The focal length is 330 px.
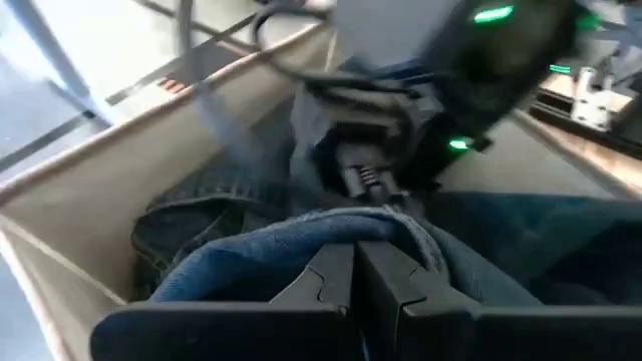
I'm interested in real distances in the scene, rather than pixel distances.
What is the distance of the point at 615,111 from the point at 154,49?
2.301 meters

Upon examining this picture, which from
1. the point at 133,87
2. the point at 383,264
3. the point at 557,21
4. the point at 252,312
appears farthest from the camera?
the point at 133,87

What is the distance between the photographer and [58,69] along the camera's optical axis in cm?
152.9

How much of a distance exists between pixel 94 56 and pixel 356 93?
8.024ft

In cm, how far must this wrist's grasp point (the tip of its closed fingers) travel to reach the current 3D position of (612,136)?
63.6

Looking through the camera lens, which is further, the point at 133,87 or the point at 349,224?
the point at 133,87

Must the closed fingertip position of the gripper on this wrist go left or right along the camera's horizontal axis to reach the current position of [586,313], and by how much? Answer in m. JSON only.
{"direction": "right", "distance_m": 0.018}

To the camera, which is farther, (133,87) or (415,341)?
(133,87)

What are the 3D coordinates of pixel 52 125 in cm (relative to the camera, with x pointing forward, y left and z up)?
(163.6, 137.8, 29.4)

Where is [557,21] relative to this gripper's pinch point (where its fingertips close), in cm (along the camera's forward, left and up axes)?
(2.3, -8.7, 8.6)

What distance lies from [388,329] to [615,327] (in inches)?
1.56

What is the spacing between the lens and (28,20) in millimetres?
1347

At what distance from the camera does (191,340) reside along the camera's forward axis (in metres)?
0.035

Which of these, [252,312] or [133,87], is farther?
[133,87]

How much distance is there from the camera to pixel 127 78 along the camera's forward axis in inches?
73.55

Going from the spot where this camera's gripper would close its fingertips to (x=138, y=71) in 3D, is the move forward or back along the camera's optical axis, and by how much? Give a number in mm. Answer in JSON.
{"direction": "forward", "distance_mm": 1803}

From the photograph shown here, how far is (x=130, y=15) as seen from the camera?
2.312m

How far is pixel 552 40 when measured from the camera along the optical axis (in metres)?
0.136

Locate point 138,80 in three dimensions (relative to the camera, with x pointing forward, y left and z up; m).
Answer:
(1.862, 1.065, 0.595)

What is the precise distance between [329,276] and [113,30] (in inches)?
108.62

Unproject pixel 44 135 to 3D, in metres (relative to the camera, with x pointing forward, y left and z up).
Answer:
(1.590, 1.380, 0.236)

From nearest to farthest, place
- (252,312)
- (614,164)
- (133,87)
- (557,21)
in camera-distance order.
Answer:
(252,312) < (557,21) < (614,164) < (133,87)

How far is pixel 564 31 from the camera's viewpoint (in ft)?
0.441

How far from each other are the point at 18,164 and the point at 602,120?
209.3 cm

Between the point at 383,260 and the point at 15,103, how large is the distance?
7.834ft

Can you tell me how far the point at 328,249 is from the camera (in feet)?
0.276

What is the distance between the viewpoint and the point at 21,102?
5.690 ft
